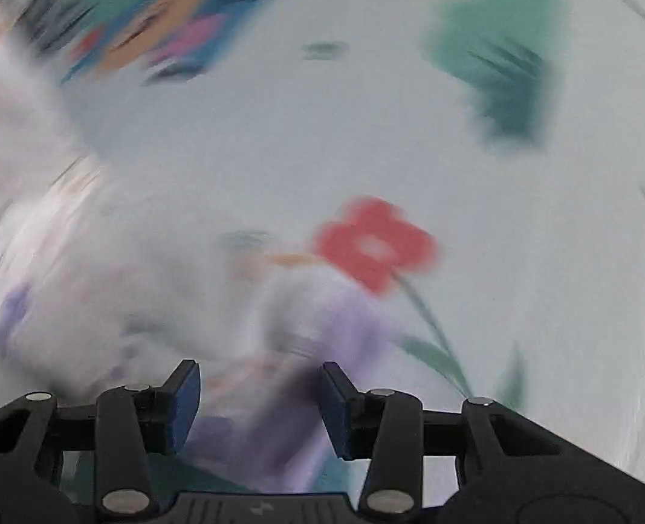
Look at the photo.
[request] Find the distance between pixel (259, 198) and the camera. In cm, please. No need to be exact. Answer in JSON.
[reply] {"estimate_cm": 26}
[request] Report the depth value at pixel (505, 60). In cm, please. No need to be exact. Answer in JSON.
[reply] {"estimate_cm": 27}
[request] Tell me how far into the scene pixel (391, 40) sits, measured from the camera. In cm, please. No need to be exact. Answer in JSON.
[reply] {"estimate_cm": 30}
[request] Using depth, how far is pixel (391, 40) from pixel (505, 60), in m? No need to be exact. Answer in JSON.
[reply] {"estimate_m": 0.09}
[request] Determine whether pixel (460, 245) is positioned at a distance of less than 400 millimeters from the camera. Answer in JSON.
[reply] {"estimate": true}
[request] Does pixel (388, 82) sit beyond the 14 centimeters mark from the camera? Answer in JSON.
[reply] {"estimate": true}
